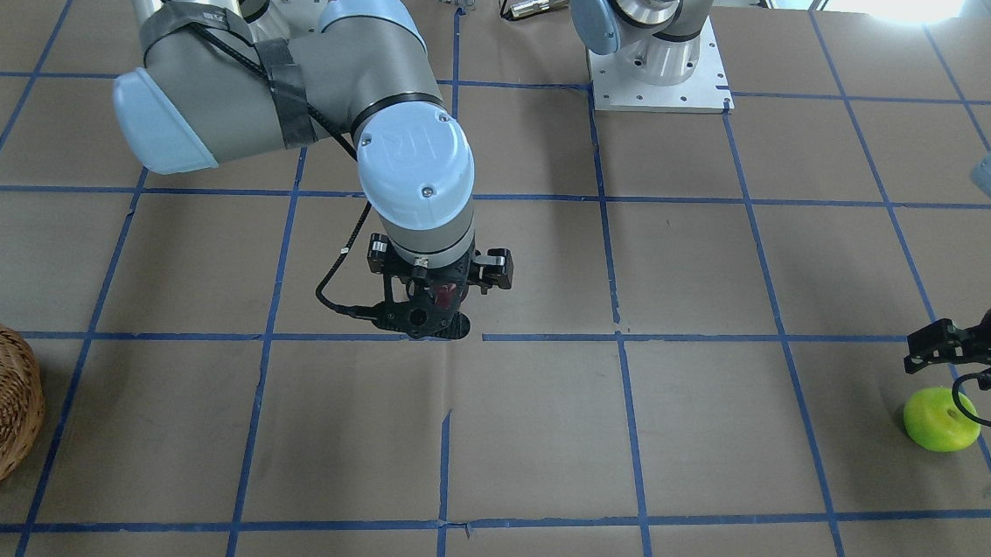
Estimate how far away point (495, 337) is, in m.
0.857
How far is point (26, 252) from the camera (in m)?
0.891
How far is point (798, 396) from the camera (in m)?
0.831
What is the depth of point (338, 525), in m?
0.726
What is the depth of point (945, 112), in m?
1.109
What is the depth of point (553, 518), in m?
0.742
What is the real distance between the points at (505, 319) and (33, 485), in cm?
61.3
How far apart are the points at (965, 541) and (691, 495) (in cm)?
33.9
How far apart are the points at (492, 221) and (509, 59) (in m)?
0.357
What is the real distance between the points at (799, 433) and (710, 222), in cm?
33.7
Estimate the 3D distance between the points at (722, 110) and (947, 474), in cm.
64.2
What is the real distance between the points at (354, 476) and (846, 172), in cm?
91.5
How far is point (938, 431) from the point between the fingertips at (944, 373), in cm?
7.6
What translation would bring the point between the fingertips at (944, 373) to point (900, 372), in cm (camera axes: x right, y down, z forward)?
2.1, 2.1, 11.4
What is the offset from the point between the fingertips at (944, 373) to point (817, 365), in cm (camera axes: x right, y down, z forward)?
-9.7, 1.2, 11.3
